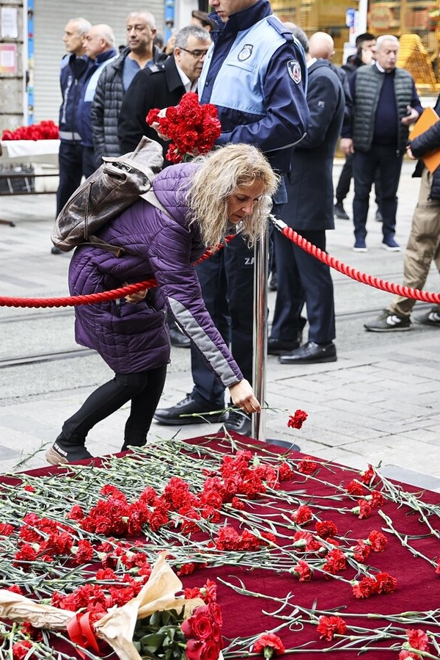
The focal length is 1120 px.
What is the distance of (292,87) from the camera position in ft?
17.7

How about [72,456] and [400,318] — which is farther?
[400,318]

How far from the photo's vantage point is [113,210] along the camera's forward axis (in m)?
4.44

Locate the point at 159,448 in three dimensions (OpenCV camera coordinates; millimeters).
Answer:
(-250, 488, 4624)

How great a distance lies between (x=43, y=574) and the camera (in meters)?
3.39

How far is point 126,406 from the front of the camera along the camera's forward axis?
6375 millimetres

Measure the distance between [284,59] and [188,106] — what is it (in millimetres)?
791

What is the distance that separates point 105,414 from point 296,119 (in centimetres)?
172

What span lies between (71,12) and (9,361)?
1182 cm

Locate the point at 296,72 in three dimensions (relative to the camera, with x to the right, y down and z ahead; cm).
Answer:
(37, -125, 544)

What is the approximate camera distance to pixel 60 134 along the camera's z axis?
36.9 ft

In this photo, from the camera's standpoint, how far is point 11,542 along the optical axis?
11.7ft

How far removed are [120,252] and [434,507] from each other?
159 cm

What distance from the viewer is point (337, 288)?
34.2 ft

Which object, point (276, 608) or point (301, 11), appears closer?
point (276, 608)

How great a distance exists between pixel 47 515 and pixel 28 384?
3.10 meters

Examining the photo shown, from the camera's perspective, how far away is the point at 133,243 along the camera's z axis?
444 centimetres

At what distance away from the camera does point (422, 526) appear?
3962 millimetres

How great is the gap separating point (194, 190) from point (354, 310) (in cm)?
549

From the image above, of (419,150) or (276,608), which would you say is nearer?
(276,608)

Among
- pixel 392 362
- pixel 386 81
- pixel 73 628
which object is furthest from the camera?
pixel 386 81

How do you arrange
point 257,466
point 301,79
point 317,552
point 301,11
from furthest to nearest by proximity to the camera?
point 301,11 > point 301,79 > point 257,466 > point 317,552

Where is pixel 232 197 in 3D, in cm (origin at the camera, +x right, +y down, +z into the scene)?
(4, -48, 404)
